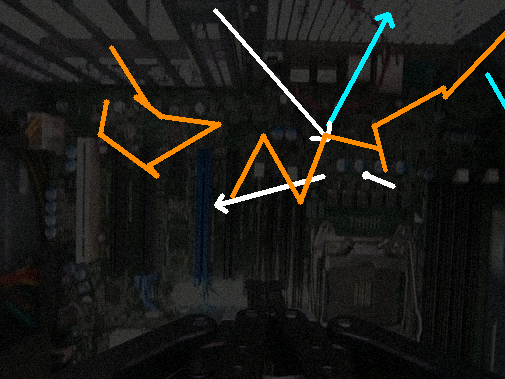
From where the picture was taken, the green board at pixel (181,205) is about 22.6 centimetres away.
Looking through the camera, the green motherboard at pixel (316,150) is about 22.3 centimetres away.
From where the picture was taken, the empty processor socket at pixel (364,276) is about 22.3 centimetres away.
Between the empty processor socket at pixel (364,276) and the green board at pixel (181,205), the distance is 14.2 centimetres.
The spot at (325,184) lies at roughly 22.4 centimetres from the camera.
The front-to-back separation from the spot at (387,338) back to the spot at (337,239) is 12.9 centimetres.
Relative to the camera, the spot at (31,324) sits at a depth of 20.4 centimetres.
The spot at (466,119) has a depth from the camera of 22.2 centimetres.
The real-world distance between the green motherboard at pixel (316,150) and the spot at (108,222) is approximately 16.0 centimetres.
